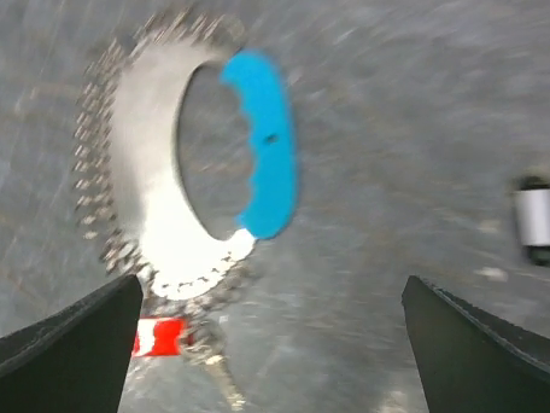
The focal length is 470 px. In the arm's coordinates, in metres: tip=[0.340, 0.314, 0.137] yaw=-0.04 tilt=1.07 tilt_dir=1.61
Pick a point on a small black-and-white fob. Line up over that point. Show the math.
Small black-and-white fob: pixel (538, 198)
Going straight down, the gripper lands at: (307, 299)
Gap right in the picture ~ 0.126 m
Gap up in the picture ~ 0.050 m
Picture right, in the arm's axes = (cos(yaw), sin(yaw)) = (cos(-0.04), sin(-0.04)) = (0.999, -0.040)
Picture up, in the arm's axes = (-sin(yaw), cos(yaw)) = (0.040, 0.999)
Move = gap right * picture right + gap up * picture up = 0.126 * (0.999, -0.040) + 0.050 * (0.040, 0.999) = (0.128, 0.045) m
Goal = tip + move = (0.340, 0.314) + (0.128, 0.045) = (0.468, 0.359) m
Distance to move = sqrt(0.128**2 + 0.045**2) = 0.136 m
Lined up before moving (within 0.02 m)? 0.136 >= 0.02, so no
